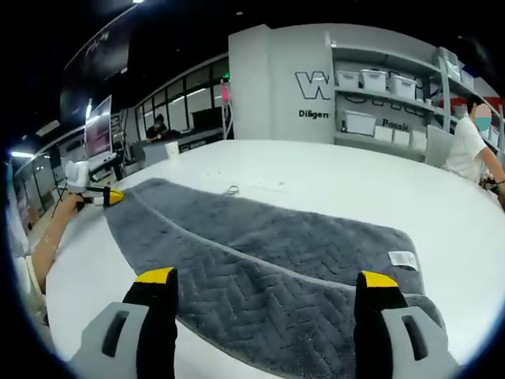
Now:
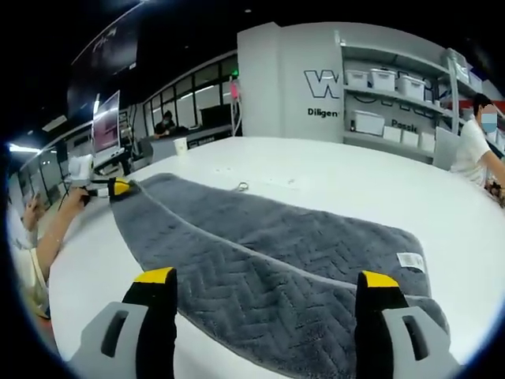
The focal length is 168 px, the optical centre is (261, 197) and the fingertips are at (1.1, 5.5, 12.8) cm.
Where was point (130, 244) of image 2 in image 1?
[123, 249]
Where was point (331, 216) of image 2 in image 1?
[321, 217]
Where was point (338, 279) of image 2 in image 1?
[328, 280]
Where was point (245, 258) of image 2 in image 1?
[236, 261]
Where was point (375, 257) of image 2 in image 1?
[366, 256]
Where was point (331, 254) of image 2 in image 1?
[320, 255]
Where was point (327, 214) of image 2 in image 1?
[317, 215]
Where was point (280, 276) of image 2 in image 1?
[269, 278]
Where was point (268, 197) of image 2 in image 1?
[258, 199]
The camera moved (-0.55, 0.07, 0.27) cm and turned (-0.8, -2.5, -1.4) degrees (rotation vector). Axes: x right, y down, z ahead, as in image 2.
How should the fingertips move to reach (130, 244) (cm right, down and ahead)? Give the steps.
Same point in image 1: (123, 249)
Lens distortion: too large to triangulate
Depth by eye ≈ 20.4 cm
Right of the camera ≈ -21.4 cm
Down from the camera ≈ 7.7 cm
Offset = (right, down, depth) - fingertips = (-21.4, 7.7, 20.4) - (1.1, 5.5, 12.8) = (-22.5, 2.2, 7.6) cm
Would closing now pinch that exact spot? no
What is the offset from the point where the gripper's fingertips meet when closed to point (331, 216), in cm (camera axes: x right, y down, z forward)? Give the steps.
Same point in image 1: (321, 217)
Lens distortion: small
With the camera's turn undone = (321, 217) rotated by (0.8, 2.5, 1.4) degrees = (329, 217)
Parallax in x = 329 - 331 = -2 px, too small to triangulate
Depth by eye ≈ 24.5 cm
Right of the camera ≈ 11.0 cm
Down from the camera ≈ 3.0 cm
Offset = (right, down, depth) - fingertips = (11.0, 3.0, 24.5) - (1.1, 5.5, 12.8) = (9.9, -2.5, 11.7) cm
Would closing now pinch that exact spot? no
